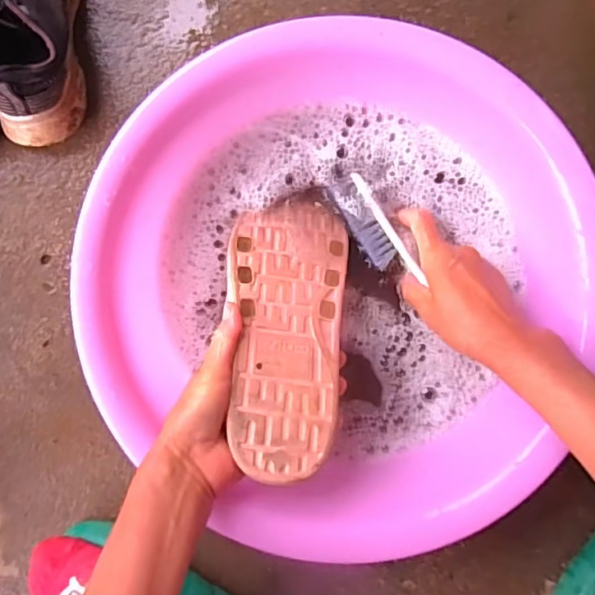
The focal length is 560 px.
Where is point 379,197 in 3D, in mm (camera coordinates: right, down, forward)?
(68, -86, 467)

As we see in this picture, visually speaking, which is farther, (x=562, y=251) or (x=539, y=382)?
(x=562, y=251)

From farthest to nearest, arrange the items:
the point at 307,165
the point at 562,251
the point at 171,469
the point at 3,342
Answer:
the point at 3,342 > the point at 307,165 > the point at 562,251 > the point at 171,469

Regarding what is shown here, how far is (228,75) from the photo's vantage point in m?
0.414

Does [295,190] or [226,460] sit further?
[295,190]

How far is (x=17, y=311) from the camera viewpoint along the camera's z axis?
53.2cm

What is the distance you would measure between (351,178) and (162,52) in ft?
0.740

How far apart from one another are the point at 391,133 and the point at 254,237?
14.9cm

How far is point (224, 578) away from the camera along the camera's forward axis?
0.548 meters

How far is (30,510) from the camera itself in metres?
0.546

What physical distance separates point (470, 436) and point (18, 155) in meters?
0.481

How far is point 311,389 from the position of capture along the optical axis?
1.382 feet

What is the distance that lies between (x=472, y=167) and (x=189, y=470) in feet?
1.075

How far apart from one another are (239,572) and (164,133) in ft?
1.323

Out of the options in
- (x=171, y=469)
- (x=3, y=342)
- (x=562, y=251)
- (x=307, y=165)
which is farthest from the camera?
(x=3, y=342)

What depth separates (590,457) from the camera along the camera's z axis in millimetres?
354

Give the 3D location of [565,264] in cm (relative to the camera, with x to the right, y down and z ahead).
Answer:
(19.8, -2.7, 43.0)

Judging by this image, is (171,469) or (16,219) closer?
(171,469)

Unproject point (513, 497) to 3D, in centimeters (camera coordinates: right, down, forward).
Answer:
(14.8, 13.5, 42.2)

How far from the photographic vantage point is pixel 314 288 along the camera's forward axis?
0.459 metres

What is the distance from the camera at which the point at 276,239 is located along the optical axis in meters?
0.471

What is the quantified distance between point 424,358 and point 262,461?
0.167 m

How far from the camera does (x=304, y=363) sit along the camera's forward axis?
16.84 inches
